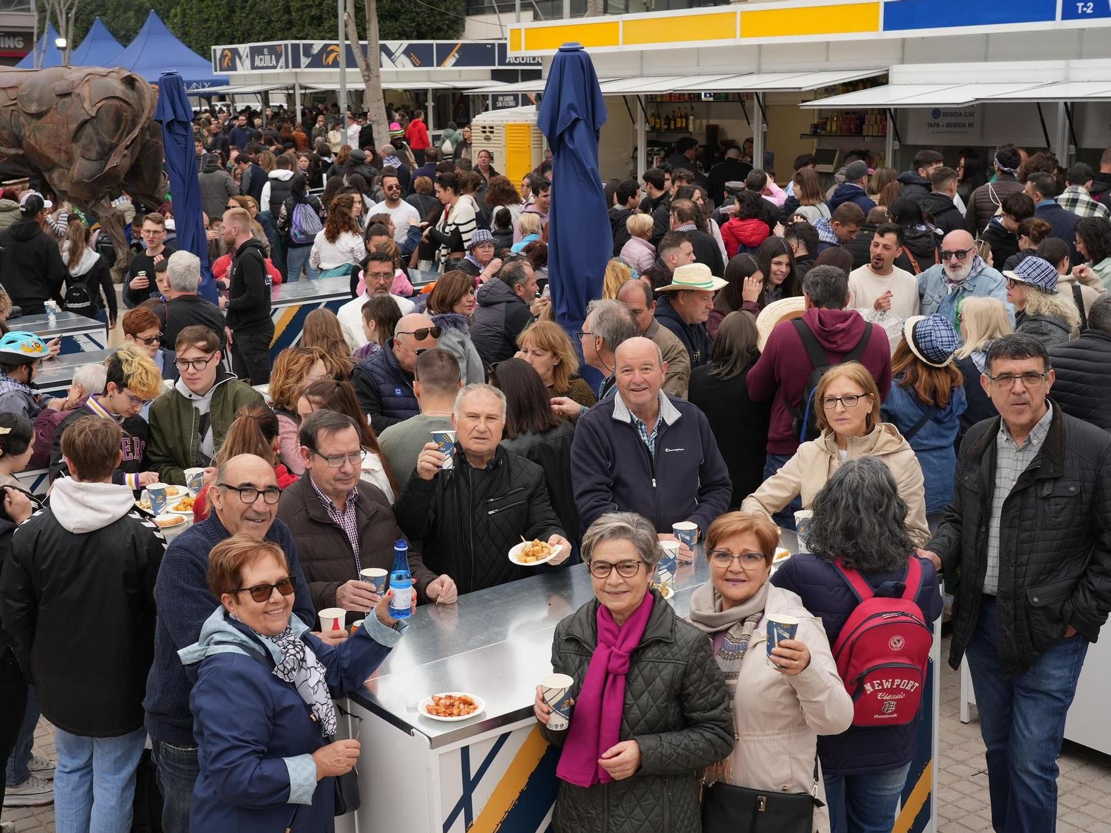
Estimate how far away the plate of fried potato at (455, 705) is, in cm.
405.1
